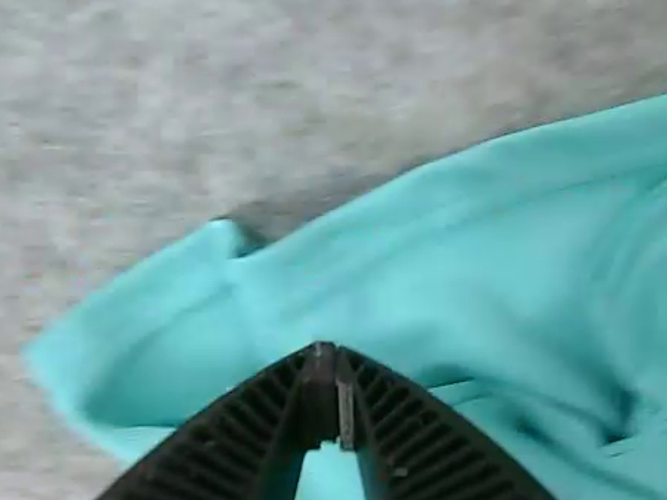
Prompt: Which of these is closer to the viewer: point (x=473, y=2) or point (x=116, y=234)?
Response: Should be point (x=473, y=2).

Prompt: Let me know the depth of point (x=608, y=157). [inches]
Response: About 6 inches from the camera.

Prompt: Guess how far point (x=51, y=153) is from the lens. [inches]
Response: Approximately 7 inches.

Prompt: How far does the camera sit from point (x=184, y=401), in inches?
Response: Close to 7 inches.

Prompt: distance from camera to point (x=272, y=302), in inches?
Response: Around 7 inches.

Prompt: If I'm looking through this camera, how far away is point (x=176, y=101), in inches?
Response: It's 6 inches away.

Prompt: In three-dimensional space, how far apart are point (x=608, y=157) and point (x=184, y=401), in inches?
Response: approx 5 inches

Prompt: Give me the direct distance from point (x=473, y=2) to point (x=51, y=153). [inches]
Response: About 4 inches apart.

